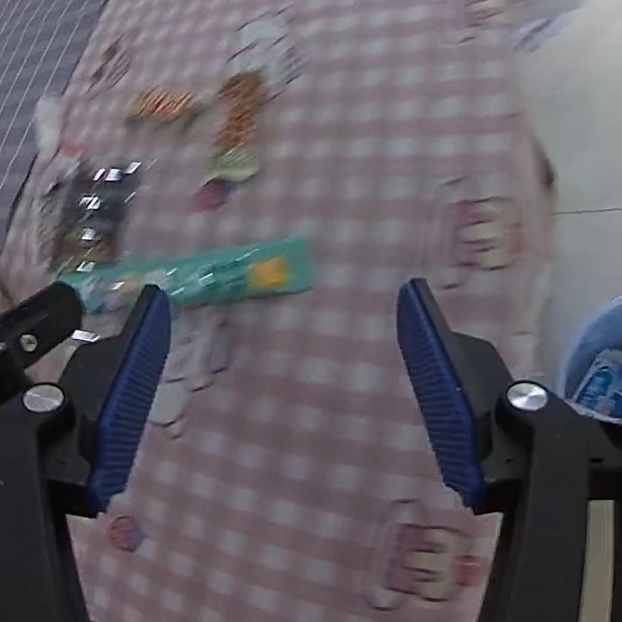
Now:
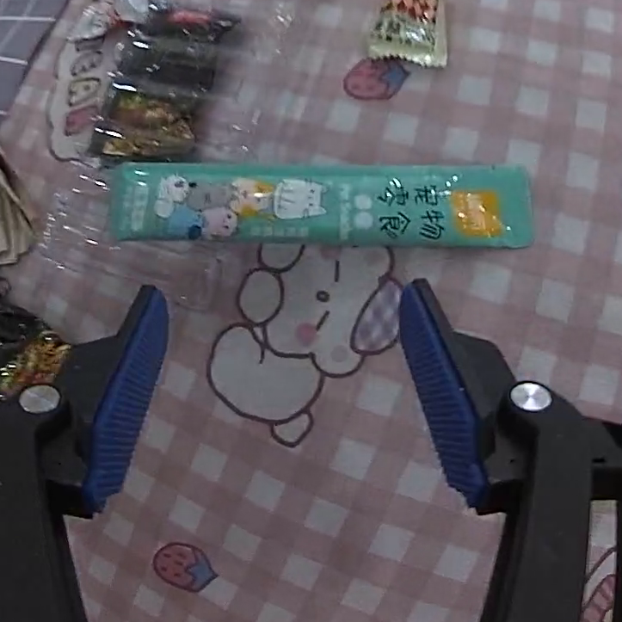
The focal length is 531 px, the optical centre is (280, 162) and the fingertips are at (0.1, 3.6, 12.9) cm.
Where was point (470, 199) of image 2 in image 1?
[264, 264]
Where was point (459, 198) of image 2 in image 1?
[257, 264]
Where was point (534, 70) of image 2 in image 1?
[316, 163]
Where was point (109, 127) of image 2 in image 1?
[61, 253]
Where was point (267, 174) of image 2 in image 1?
[150, 267]
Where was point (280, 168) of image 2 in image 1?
[157, 263]
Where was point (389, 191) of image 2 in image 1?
[211, 267]
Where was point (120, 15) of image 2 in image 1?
[62, 174]
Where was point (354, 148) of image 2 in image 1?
[200, 243]
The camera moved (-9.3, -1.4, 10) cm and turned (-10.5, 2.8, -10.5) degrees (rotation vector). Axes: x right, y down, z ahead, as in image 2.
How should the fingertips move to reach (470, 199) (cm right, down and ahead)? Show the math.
Same point in image 1: (264, 264)
Lens distortion: small
With the camera's turn undone = (264, 264) rotated by (10.5, -2.8, 10.5) degrees = (229, 159)
Disparity in x = 229 - 470 = -241 px
Pixels from centre = 229 - 280 = -51 px
Depth = (focal length · move right - pixels from centre · move ahead) / disparity = (531 · (-9.3) - (-51) · 10) / (-241) = (-4938.3 - (-510)) / (-241) = -4428.3 / (-241) = 18.4 cm
Right of the camera ≈ 6.9 cm
Down from the camera ≈ 1.3 cm
Offset = (right, down, depth) - fingertips = (6.9, 1.3, 18.4) - (0.1, 3.6, 12.9) = (6.8, -2.3, 5.5) cm
Would the fingertips close on that exact spot? no
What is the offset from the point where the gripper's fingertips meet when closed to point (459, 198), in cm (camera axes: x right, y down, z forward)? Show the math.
Same point in image 1: (257, 264)
Lens distortion: small
With the camera's turn undone = (257, 264) rotated by (10.5, -2.8, 10.5) degrees = (222, 158)
Disparity in x = 222 - 459 = -237 px
Pixels from centre = 222 - 280 = -58 px
Depth = (focal length · move right - pixels from centre · move ahead) / disparity = (531 · (-9.3) - (-58) · 10) / (-237) = (-4938.3 - (-580)) / (-237) = -4358.3 / (-237) = 18.4 cm
Right of the camera ≈ 6.5 cm
Down from the camera ≈ 1.3 cm
Offset = (right, down, depth) - fingertips = (6.5, 1.3, 18.4) - (0.1, 3.6, 12.9) = (6.4, -2.3, 5.5) cm
Would the fingertips close on that exact spot? no
